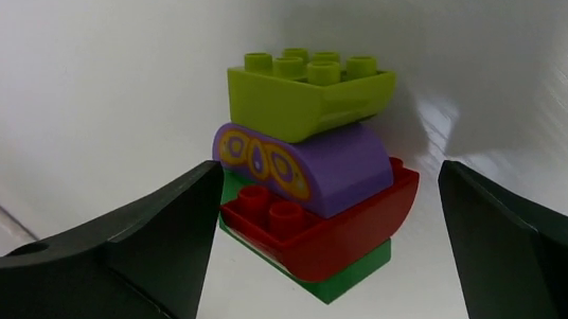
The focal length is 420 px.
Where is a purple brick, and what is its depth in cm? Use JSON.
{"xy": [327, 173], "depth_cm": 11.9}
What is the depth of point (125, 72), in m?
0.194
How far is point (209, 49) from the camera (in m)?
0.171
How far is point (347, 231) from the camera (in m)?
0.121
